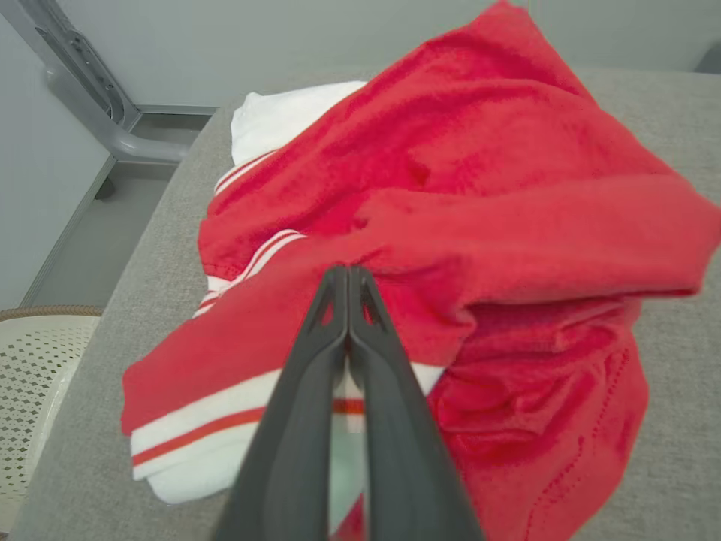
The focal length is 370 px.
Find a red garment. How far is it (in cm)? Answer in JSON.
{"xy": [467, 182], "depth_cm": 16.8}
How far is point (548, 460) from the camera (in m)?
0.103
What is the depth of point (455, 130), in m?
0.182
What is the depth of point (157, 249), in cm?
21.9
